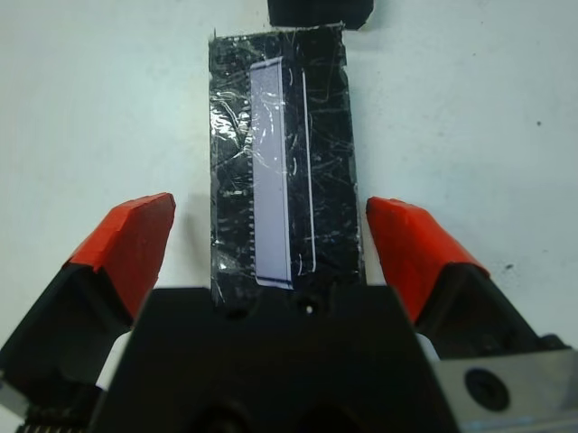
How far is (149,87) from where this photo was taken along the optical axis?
5.98 inches

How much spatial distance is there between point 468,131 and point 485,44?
4.4 cm

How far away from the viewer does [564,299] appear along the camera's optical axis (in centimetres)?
10.7

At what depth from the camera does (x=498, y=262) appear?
0.369ft

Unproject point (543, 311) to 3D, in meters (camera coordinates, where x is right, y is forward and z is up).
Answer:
(0.110, 0.107, -0.035)

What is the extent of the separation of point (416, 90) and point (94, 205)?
17.4cm

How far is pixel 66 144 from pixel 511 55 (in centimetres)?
23.4

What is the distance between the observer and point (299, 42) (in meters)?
0.105

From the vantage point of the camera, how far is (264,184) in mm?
103

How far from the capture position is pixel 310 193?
0.325 ft

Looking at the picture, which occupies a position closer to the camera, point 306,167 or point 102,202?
point 306,167

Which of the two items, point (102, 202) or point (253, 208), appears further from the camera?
point (102, 202)

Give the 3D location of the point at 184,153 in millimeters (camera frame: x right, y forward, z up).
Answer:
(-46, 143, 39)

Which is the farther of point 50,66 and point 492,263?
point 50,66

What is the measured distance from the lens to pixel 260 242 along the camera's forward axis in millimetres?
100

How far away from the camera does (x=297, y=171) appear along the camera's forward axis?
0.101 metres

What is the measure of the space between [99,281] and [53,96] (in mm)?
154

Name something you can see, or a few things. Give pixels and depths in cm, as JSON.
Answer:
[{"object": "lid", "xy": [281, 163], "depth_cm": 10.2}]
